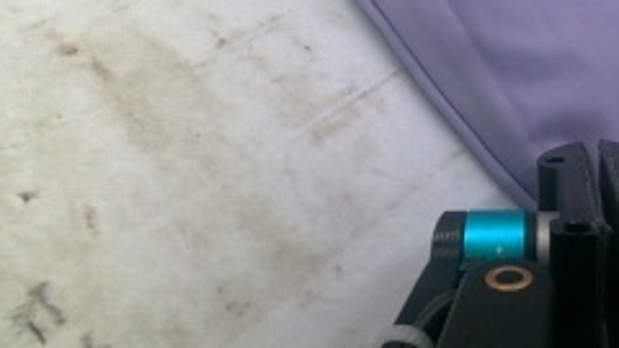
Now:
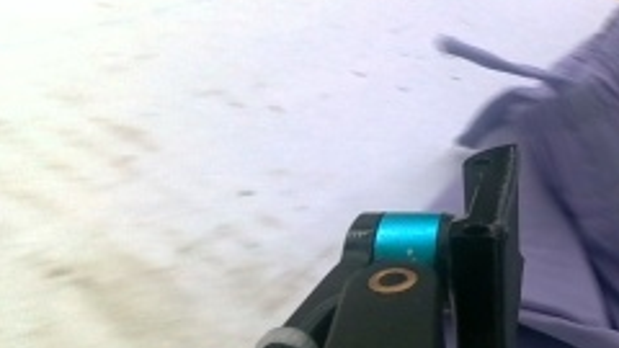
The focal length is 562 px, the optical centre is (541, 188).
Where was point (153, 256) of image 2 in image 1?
[184, 45]
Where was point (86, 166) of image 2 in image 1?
out of view
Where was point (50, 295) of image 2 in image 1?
[56, 77]
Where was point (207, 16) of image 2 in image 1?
out of view
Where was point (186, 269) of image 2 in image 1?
[223, 68]
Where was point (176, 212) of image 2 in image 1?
out of view
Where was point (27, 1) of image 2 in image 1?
out of view
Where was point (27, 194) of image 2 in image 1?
out of view
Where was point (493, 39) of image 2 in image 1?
out of view
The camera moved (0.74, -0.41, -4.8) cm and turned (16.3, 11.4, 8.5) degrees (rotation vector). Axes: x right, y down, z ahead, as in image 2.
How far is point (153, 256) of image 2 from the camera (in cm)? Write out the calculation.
Match in image 1: (184, 45)
Lens distortion: small
With the camera's turn undone = (184, 45) rotated by (-16.3, -11.4, -8.5) degrees = (3, 269)
Disparity in x = 3 - 153 = -150 px
Pixels from centre = 3 - 541 = -538 px
Depth = (focal length × move right - pixels from centre × move ahead) / disparity = (562 × 0.74 - (-538) × (-4.8)) / (-150) = (415.88 - 2582.4) / (-150) = -2166.52 / (-150) = 14.4 cm
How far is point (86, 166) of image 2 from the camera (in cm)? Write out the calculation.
Match in image 1: out of view, so can't triangulate
Estimated depth ≈ 16.0 cm
